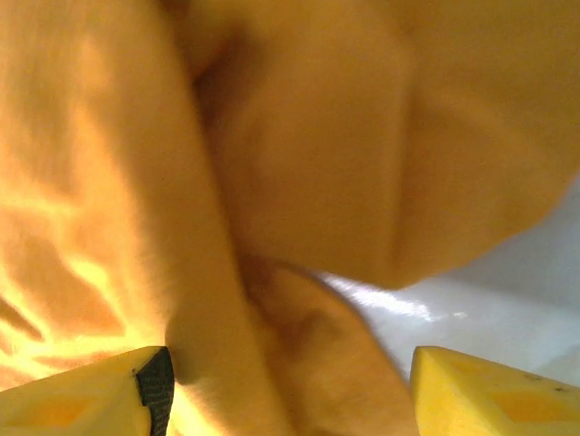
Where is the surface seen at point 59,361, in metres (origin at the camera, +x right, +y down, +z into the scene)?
(-0.076, 0.048, 0.132)

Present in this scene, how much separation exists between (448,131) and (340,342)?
0.222 feet

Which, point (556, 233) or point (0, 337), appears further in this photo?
point (0, 337)

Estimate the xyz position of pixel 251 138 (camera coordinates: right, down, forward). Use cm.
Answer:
(-1.0, -2.1, 10.6)

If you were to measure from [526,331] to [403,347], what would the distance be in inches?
1.38

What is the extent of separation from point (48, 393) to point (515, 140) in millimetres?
114

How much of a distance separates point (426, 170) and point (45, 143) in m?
0.09

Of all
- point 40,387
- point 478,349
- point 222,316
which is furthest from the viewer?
point 478,349

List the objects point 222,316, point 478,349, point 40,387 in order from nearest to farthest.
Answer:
point 40,387 → point 222,316 → point 478,349

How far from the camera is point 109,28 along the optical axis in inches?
3.14

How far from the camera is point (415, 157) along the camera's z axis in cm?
10.3

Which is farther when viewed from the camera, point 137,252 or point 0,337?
point 0,337

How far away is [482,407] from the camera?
0.209ft

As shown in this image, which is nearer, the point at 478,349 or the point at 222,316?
the point at 222,316

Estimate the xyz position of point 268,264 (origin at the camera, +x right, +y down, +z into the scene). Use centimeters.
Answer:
(-0.6, 1.3, 11.7)

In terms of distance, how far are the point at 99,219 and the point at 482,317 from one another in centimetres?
10.7

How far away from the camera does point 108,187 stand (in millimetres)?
88

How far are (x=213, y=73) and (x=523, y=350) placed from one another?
0.384ft

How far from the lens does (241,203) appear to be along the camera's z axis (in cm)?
11.0

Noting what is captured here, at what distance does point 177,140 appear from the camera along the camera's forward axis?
0.09 m

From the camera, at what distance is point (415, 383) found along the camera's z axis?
91 mm

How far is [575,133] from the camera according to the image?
0.10 meters

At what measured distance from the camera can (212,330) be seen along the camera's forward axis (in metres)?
0.09
